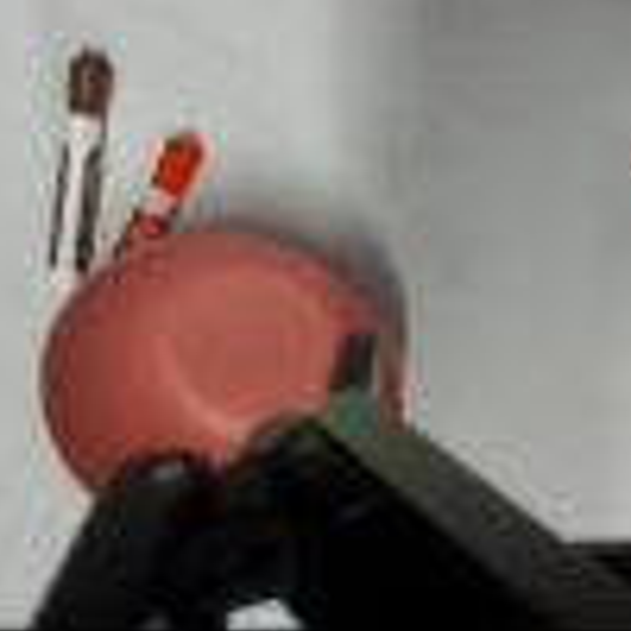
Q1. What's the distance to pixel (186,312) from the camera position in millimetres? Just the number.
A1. 420

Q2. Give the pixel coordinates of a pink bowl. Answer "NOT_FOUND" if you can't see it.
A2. (198,356)

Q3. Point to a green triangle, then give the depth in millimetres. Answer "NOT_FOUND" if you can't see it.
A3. NOT_FOUND

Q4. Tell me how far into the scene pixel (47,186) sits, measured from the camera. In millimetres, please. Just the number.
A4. 414

